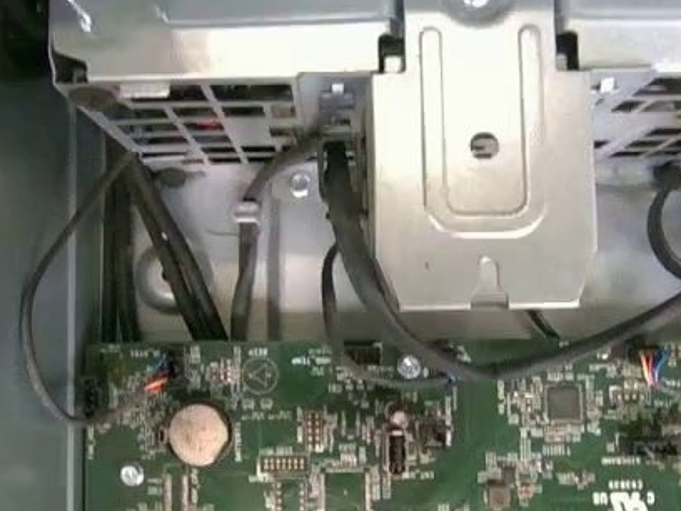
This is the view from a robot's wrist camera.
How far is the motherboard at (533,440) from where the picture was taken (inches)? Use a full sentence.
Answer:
In this image, the depth of the motherboard at (533,440) is roughly 8.7 in.
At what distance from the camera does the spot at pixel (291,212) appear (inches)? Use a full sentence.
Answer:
Along the camera's viewing axis, the spot at pixel (291,212) is 9.5 in out.
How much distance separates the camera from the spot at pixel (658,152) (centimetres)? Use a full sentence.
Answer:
Relative to the camera, the spot at pixel (658,152) sits at a depth of 23.1 cm.
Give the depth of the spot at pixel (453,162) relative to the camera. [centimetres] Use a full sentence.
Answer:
The distance between the lens and the spot at pixel (453,162) is 14.7 cm.
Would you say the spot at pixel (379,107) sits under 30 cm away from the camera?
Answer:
Yes
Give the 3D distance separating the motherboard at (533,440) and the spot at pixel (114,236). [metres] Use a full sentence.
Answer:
Measured in 3D, the distance from the motherboard at (533,440) to the spot at pixel (114,236) is 0.163 m.
